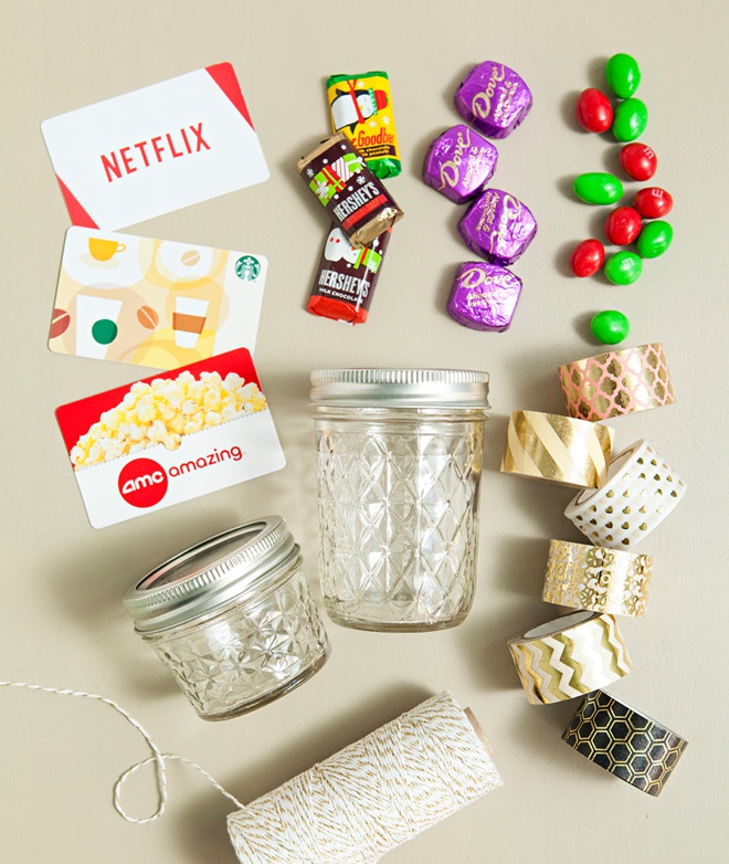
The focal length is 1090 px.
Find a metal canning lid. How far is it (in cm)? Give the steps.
Position in the image: (400, 387)
Edge pixels: (312, 387), (486, 389)
Size in the image = sqrt((486 - 312)**2 + (389 - 387)**2) = 174 px
Physical size ~ 6.8 cm
Distance from the camera = focal length * physical size / size in the image = 1090 * 6.8 / 174 = 42.6 cm
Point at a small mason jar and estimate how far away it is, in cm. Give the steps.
Position in the image: (398, 493)
Edge pixels: (398, 630), (400, 369)
Size in the image = sqrt((400 - 398)**2 + (630 - 369)**2) = 261 px
Physical size ~ 10.8 cm
Distance from the camera = focal length * physical size / size in the image = 1090 * 10.8 / 261 = 45.1 cm
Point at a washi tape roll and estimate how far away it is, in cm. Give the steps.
Position in the image: (570, 656)
Edge pixels: (517, 671), (624, 643)
Size in the image = sqrt((624 - 517)**2 + (671 - 643)**2) = 111 px
Physical size ~ 4.6 cm
Distance from the camera = focal length * physical size / size in the image = 1090 * 4.6 / 111 = 45.2 cm
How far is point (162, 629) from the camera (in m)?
0.424
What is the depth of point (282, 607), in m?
0.443
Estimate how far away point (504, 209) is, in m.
0.465
